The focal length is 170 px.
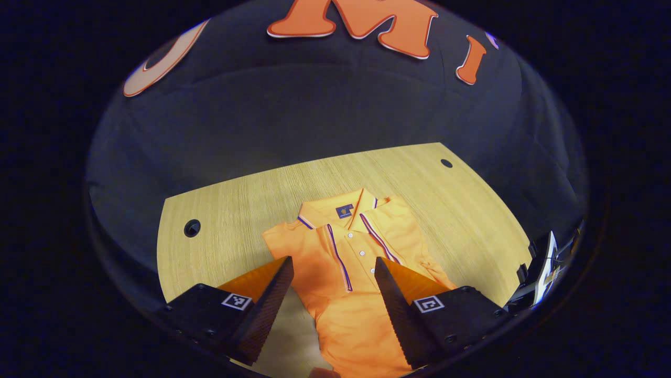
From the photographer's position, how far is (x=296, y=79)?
0.26 meters

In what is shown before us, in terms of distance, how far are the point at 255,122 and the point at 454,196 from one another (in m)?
0.57

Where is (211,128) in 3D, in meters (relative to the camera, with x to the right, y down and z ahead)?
(-0.283, -0.169, 0.279)

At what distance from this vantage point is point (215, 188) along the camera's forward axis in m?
0.38

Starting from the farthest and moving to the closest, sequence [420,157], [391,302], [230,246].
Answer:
1. [420,157]
2. [230,246]
3. [391,302]

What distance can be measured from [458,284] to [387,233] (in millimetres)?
216

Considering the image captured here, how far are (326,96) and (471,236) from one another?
0.53m

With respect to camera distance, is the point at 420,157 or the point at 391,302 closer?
the point at 391,302

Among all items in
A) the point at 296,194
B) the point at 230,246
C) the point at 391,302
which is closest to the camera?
the point at 391,302

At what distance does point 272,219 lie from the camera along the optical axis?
33.6 cm

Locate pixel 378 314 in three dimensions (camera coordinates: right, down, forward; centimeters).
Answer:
(7.3, 23.1, 20.5)

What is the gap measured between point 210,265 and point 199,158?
0.30 meters

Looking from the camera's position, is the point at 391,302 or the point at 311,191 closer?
the point at 391,302

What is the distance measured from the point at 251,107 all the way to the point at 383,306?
510 mm

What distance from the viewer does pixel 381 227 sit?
0.33m

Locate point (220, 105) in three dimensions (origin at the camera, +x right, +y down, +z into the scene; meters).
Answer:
(-0.238, -0.208, 0.241)

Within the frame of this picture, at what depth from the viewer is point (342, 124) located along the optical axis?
1.364 feet

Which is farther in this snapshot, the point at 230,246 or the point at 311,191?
the point at 311,191

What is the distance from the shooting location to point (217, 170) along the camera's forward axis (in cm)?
37.3

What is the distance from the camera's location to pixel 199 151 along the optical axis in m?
0.31

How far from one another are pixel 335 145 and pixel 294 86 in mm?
230

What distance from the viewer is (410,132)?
20.09 inches

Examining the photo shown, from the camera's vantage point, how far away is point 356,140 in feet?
1.56
